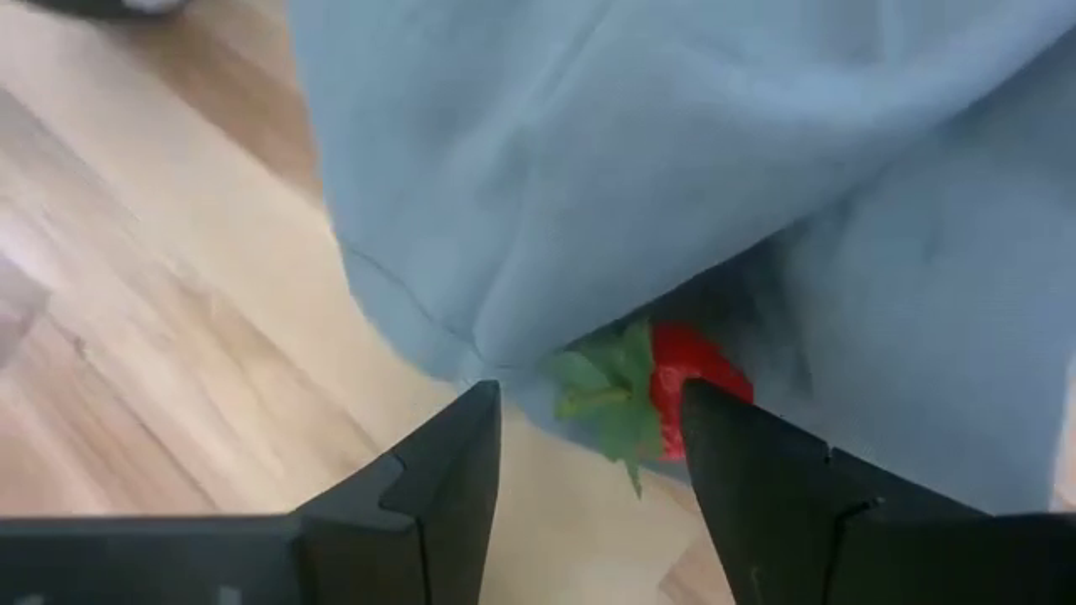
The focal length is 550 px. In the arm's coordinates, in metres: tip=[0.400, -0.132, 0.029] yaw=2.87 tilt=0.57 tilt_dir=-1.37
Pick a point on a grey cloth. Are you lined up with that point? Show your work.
Grey cloth: pixel (577, 143)
Going straight down, the gripper lands at: (601, 398)
Offset right in the image ≈ 0.000 m
Offset up in the image ≈ 0.047 m
Image right, in the arm's axes = (cos(yaw), sin(yaw)) = (cos(2.87), sin(2.87)) = (-0.963, 0.268)
Image up, in the arm's axes = (-sin(yaw), cos(yaw)) = (-0.268, -0.963)
Move = offset right × image right + offset up × image up = 0.000 × (-0.963, 0.268) + 0.047 × (-0.268, -0.963) = (-0.013, -0.045) m
Target = tip + move = (0.400, -0.132) + (-0.013, -0.045) = (0.387, -0.177) m
Length of the move = √((-0.013)² + (-0.045)²) = 0.047 m
Lined up (within 0.02 m)? 0.047 ≥ 0.02, so no
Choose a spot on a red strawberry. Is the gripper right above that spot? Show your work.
Red strawberry: pixel (690, 358)
Going straight down, the gripper lands at: (601, 398)
Offset right in the image ≈ 0.018 m
Offset up in the image ≈ 0.008 m
Image right, in the arm's axes = (cos(yaw), sin(yaw)) = (cos(2.87), sin(2.87)) = (-0.963, 0.268)
Image up, in the arm's axes = (-sin(yaw), cos(yaw)) = (-0.268, -0.963)
Move = offset right × image right + offset up × image up = 0.018 × (-0.963, 0.268) + 0.008 × (-0.268, -0.963) = (-0.019, -0.003) m
Target = tip + move = (0.400, -0.132) + (-0.019, -0.003) = (0.381, -0.135) m
Length of the move = √((-0.019)² + (-0.003)²) = 0.019 m
Lined up (within 0.02 m)? 0.019 < 0.02, so yes
